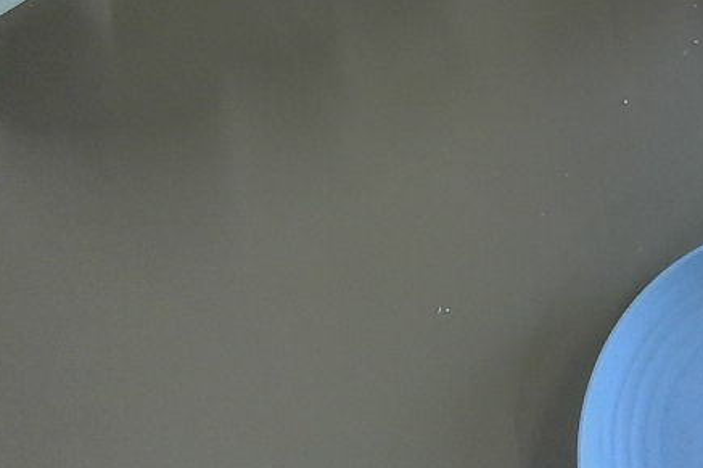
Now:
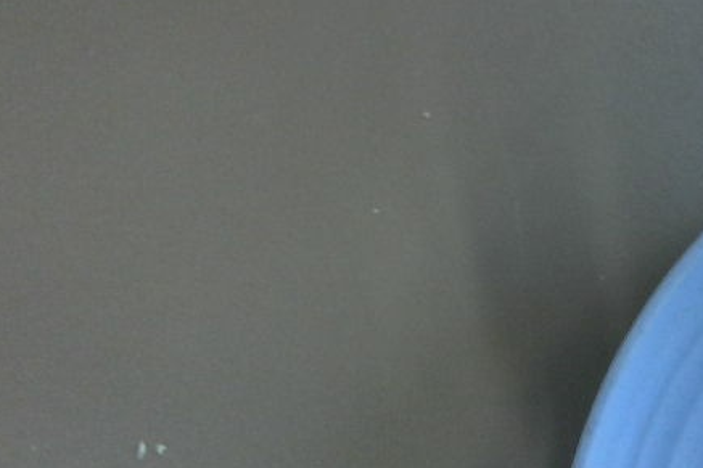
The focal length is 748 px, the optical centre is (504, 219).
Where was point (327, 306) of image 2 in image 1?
[519, 254]
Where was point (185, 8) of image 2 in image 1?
[468, 126]
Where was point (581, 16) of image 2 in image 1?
[634, 135]
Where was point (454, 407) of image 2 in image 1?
[571, 303]
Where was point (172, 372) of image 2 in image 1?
[452, 278]
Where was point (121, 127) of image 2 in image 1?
[439, 174]
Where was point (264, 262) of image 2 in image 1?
[494, 234]
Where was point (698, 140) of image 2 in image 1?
[685, 191]
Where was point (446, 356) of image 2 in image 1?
[569, 280]
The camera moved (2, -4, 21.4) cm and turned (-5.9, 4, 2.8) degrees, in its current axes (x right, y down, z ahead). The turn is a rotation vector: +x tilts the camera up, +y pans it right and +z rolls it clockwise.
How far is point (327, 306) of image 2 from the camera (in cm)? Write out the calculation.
Same point in image 1: (519, 254)
Lens distortion: small
With the camera's turn undone = (519, 254) rotated by (5.9, -4, -2.8) degrees = (467, 177)
Parallax in x = 467 − 327 = 140 px
Pixels from centre = 467 − 504 = -37 px
Depth = (focal length × move right − pixels from centre × move ahead) ÷ parallax = (748 × 2 − (-37) × 21.4) ÷ 140 = (1496 − (-791.8)) ÷ 140 = 2287.8 ÷ 140 = 16.3 cm
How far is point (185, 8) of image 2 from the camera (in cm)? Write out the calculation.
Same point in image 1: (468, 126)
Lens distortion: small
With the camera's turn undone = (468, 126) rotated by (5.9, -4, -2.8) degrees = (408, 49)
Parallax in x = 408 − 185 = 223 px
Pixels from centre = 408 − 504 = -96 px
Depth = (focal length × move right − pixels from centre × move ahead) ÷ parallax = (748 × 2 − (-96) × 21.4) ÷ 223 = (1496 − (-2054.4)) ÷ 223 = 3550.4 ÷ 223 = 15.9 cm
